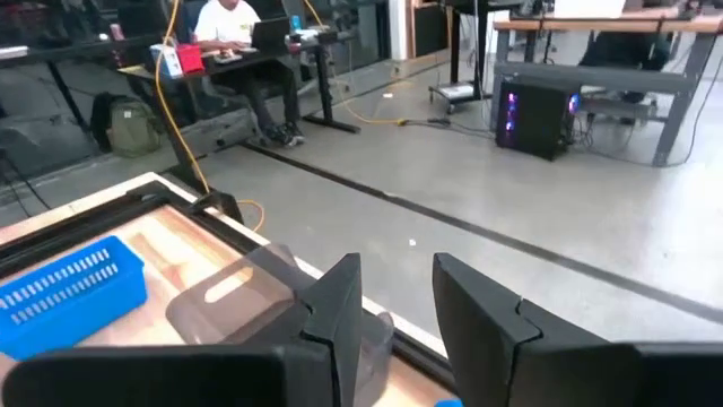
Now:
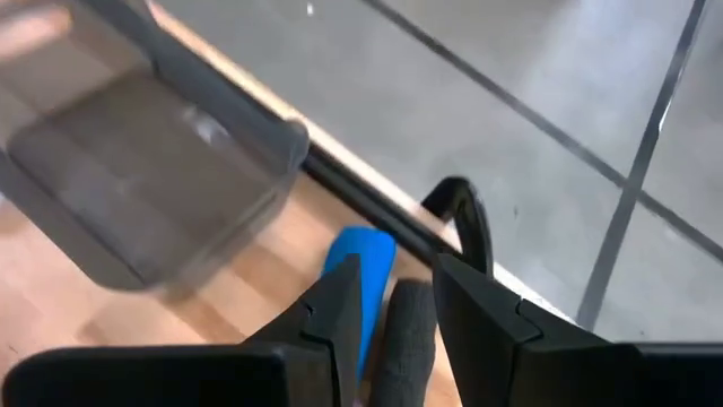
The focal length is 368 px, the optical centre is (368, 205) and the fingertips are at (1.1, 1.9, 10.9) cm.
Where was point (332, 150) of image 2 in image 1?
[413, 334]
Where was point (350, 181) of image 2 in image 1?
[428, 356]
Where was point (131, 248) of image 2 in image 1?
out of view
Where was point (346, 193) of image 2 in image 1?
[428, 368]
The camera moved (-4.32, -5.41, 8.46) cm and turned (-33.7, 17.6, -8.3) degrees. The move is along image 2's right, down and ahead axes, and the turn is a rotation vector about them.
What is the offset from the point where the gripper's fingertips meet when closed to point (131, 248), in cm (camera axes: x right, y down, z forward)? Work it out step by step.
Match in image 1: out of view, so can't triangulate
Depth ≈ 25.2 cm
Right of the camera ≈ -16.5 cm
Down from the camera ≈ 3.0 cm
From the fingertips = (right, down, depth) - fingertips = (-16.5, 3.0, 25.2) - (1.1, 1.9, 10.9) = (-17.6, 1.1, 14.3) cm
Between the fingers? no
